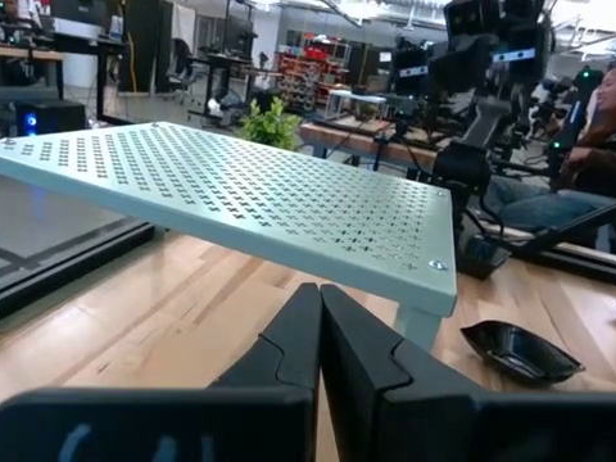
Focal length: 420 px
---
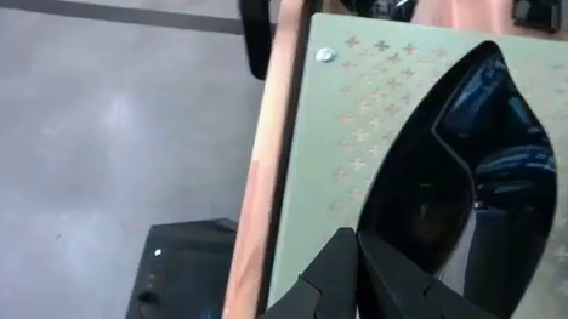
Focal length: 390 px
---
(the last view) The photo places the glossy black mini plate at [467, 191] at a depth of 116 millimetres.
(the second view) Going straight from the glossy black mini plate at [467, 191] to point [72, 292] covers 1280 millimetres.
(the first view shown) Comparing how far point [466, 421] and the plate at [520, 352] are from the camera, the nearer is point [466, 421].
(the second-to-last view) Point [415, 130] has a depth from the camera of 2045 millimetres.
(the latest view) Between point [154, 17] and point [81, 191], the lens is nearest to point [81, 191].
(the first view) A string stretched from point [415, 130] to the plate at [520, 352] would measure 1763 millimetres.
